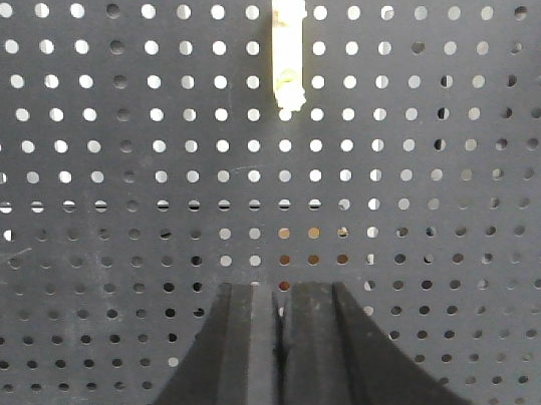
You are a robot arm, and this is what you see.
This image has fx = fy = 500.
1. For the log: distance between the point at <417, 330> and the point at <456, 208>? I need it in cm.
~7.8 cm
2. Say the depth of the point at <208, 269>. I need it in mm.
279 mm.
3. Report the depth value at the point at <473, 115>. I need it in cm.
Maybe 25.4 cm.
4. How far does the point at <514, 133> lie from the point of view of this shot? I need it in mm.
Looks like 257 mm.
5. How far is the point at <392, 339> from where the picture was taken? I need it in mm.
Roughly 291 mm.
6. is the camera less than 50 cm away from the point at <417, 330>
yes
